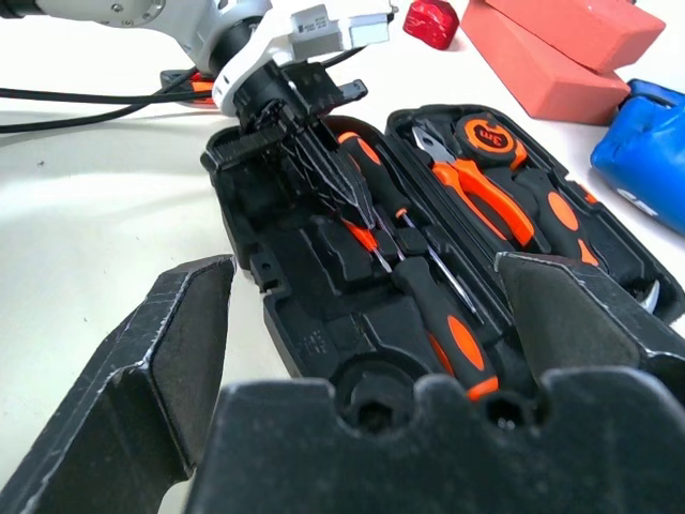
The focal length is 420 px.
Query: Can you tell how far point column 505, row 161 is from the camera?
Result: It's 346 mm away.
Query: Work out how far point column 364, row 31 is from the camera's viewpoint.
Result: Roughly 241 mm.
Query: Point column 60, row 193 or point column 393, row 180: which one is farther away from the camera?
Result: Point column 393, row 180 is further.
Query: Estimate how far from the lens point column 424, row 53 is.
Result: Estimated at 521 mm.
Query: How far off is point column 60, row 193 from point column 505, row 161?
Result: Roughly 321 mm.
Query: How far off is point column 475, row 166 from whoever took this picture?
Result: The depth is 326 mm.
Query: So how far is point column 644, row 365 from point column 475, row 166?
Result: Best guess: 289 mm.
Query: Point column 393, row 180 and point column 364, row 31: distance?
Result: Somewhere around 104 mm.
